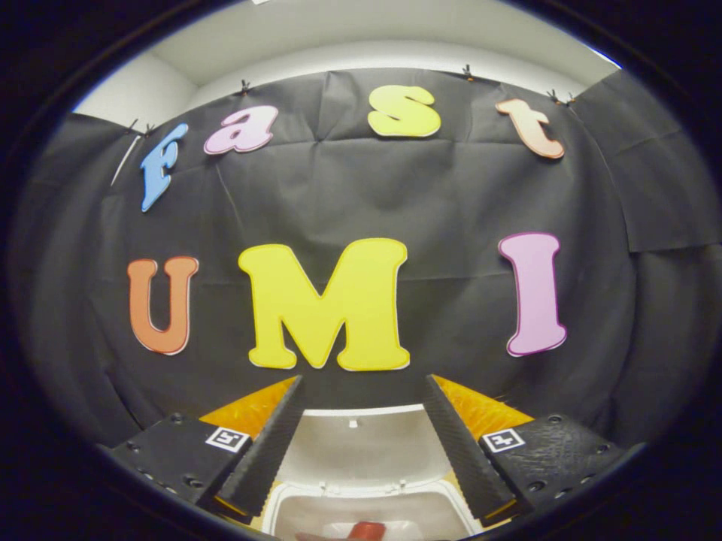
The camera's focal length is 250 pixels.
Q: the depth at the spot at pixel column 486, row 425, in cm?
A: 7.5 cm
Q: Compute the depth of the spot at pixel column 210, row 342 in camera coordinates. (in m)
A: 0.456 m
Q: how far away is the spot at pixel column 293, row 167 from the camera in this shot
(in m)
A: 0.499 m
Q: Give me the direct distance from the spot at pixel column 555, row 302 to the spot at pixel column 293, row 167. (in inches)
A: 27.4 in
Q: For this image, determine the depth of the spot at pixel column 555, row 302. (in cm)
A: 40.8 cm
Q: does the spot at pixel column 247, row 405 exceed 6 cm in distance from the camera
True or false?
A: true
